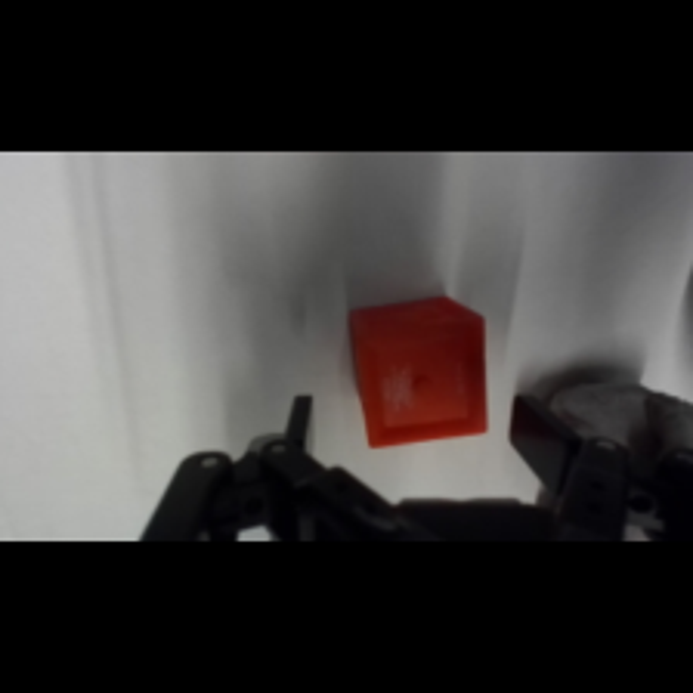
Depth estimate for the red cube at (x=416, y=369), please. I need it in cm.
15.9 cm, roughly.
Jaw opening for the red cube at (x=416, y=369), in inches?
About 2.1 in.
